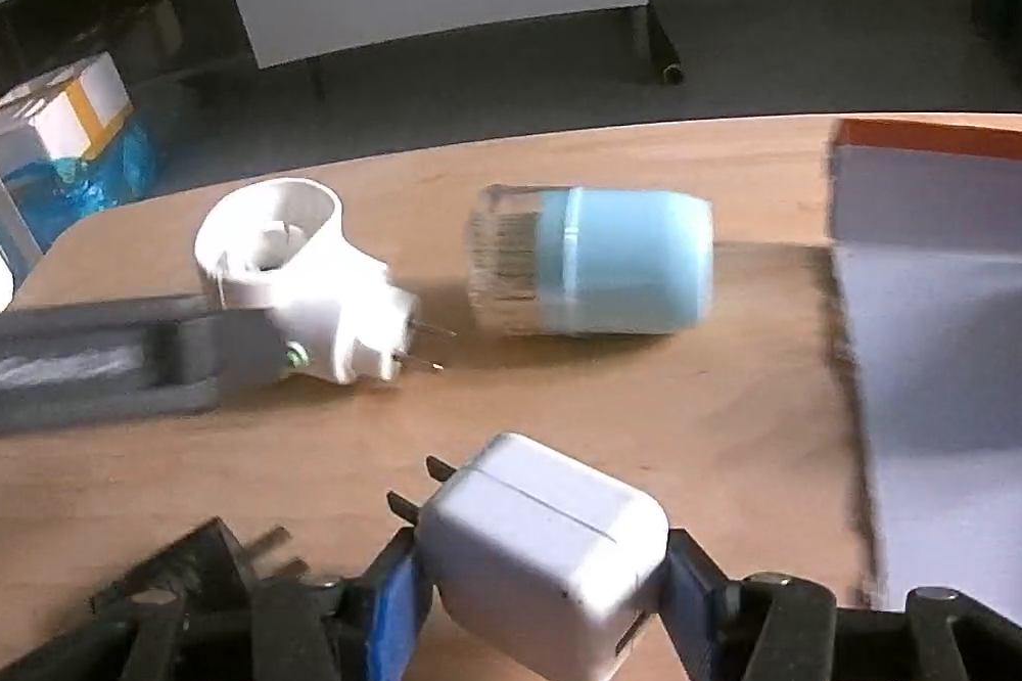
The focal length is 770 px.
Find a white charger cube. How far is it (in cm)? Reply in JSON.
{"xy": [542, 554], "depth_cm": 11.0}
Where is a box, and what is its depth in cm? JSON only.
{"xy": [71, 111], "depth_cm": 98.0}
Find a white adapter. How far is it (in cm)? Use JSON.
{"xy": [269, 245], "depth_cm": 22.7}
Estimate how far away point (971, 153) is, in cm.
21.9
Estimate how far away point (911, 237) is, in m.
0.242
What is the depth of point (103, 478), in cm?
22.8
